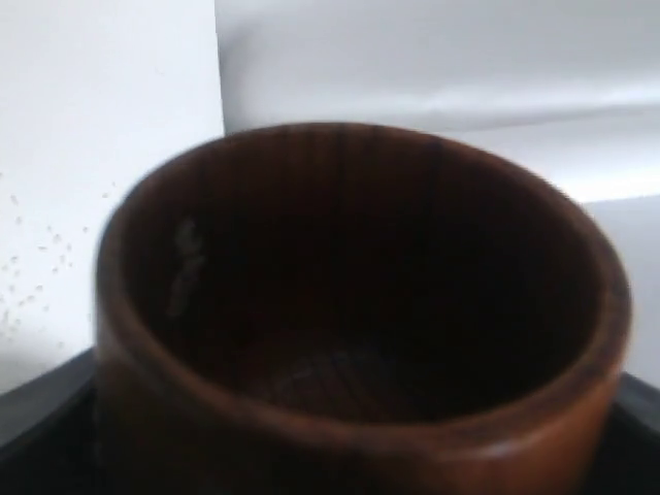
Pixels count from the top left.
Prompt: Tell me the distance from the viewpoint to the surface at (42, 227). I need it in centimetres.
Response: 31.5

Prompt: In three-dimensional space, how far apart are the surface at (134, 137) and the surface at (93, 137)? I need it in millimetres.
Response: 35

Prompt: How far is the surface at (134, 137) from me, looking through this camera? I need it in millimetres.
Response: 382

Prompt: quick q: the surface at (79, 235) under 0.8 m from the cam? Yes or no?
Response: Yes.

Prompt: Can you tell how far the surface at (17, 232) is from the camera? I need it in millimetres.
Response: 301

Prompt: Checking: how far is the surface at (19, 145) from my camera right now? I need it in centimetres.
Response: 30.6

